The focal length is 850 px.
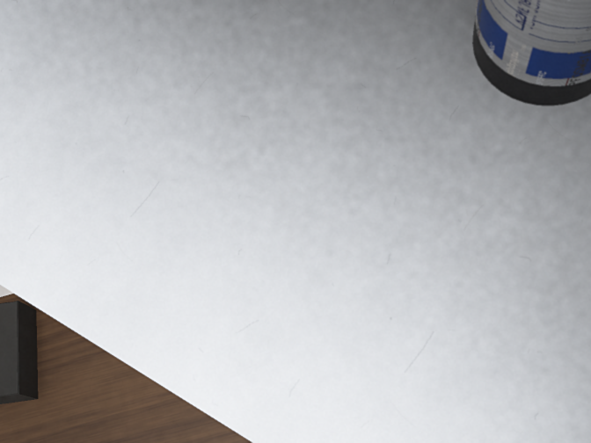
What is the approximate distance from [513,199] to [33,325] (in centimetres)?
44.7

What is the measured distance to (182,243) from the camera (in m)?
0.291

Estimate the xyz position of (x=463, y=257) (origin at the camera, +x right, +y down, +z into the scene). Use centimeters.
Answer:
(5.5, 1.2, 27.7)

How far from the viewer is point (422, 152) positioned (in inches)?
11.42

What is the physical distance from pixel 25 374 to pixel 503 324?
1.407 ft

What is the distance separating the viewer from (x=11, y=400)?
0.608 m

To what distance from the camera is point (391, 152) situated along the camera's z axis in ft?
0.956

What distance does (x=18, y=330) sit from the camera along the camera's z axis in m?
0.602

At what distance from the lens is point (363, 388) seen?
0.268 meters

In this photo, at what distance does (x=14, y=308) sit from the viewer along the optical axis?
1.988 feet

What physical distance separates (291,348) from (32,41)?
0.156 m

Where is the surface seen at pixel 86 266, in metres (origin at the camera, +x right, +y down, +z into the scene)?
(-0.072, 0.016, 0.292)

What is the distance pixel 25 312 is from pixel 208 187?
371mm

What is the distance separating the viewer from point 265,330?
27.8 cm

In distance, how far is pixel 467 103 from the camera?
294 mm

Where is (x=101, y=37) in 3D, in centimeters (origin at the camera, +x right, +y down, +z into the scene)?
(-7.4, -7.0, 32.0)
